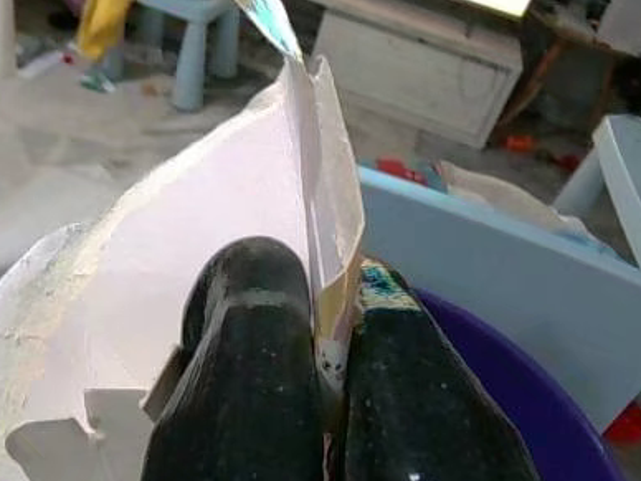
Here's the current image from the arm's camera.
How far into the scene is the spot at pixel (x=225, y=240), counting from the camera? 117 mm.
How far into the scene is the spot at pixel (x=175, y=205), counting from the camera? 125 mm.
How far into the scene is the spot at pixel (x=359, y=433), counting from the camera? 64 mm.
